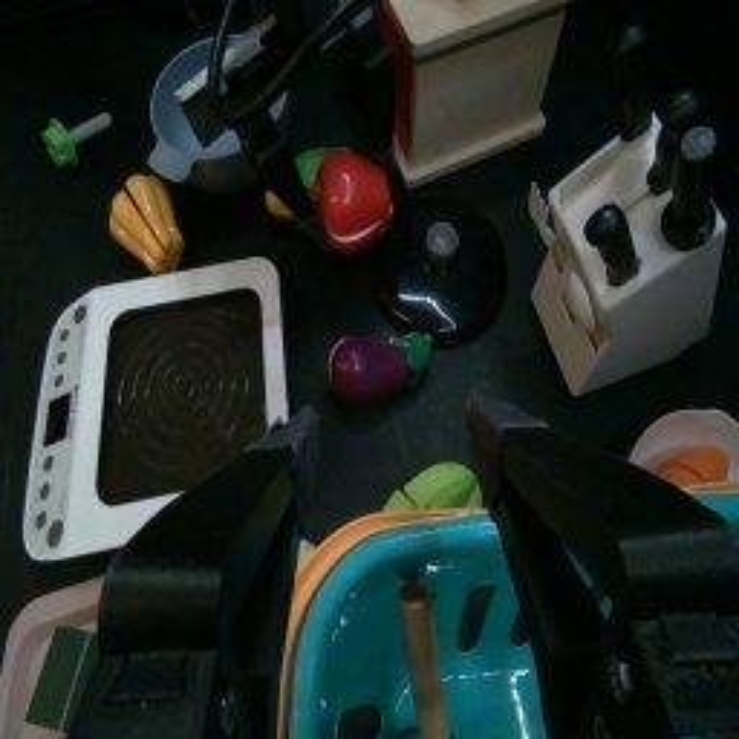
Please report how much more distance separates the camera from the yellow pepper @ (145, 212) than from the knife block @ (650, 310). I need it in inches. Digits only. 4.3
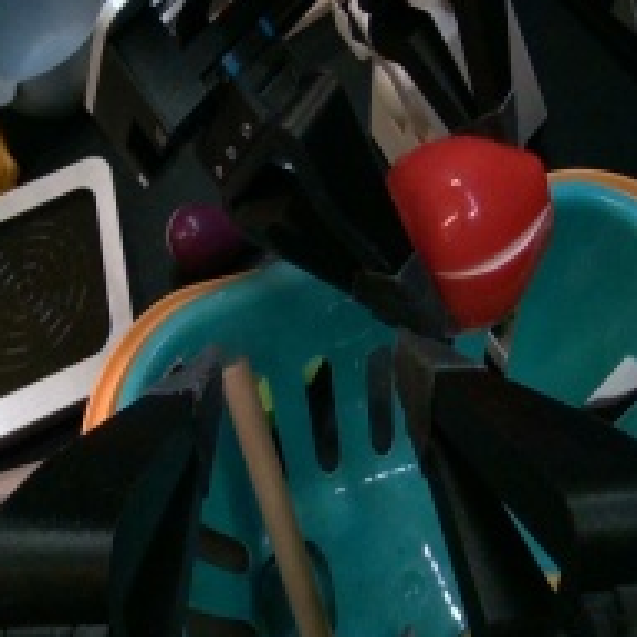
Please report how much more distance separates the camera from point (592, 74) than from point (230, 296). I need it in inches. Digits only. 8.6
